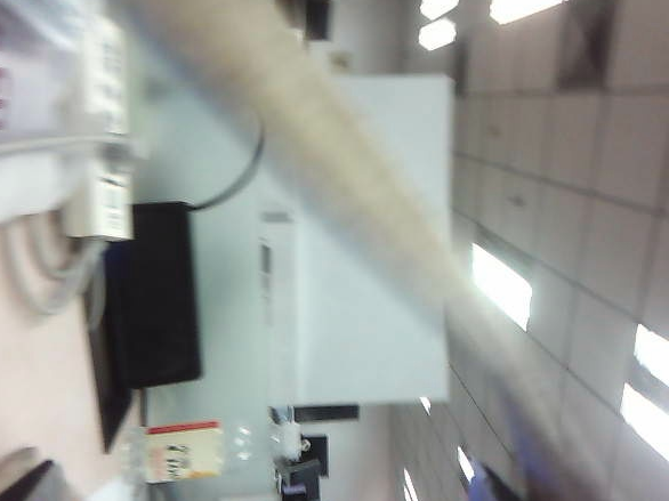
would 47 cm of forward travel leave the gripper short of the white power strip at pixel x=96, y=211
Nope.
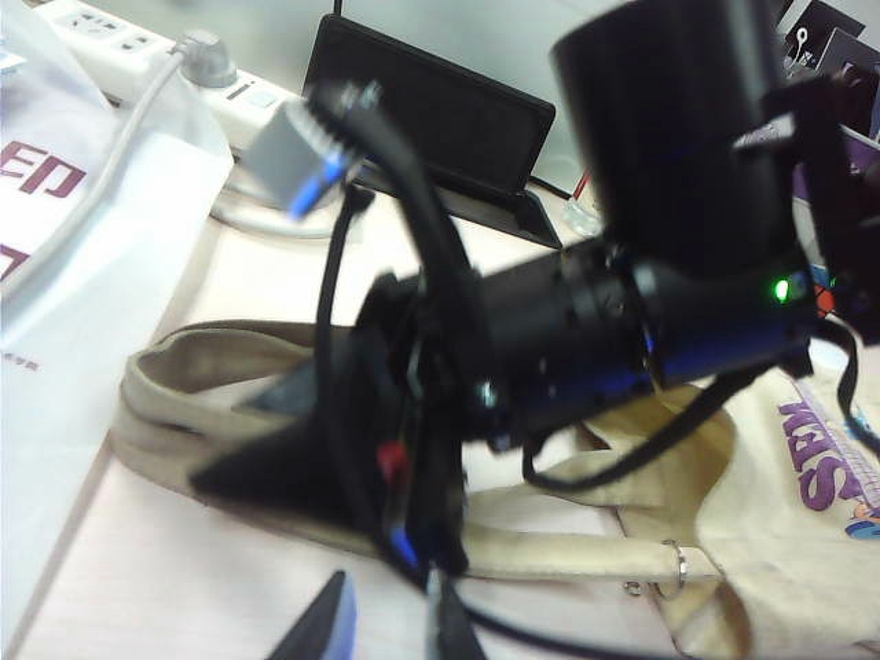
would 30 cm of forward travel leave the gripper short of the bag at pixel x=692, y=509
Nope.
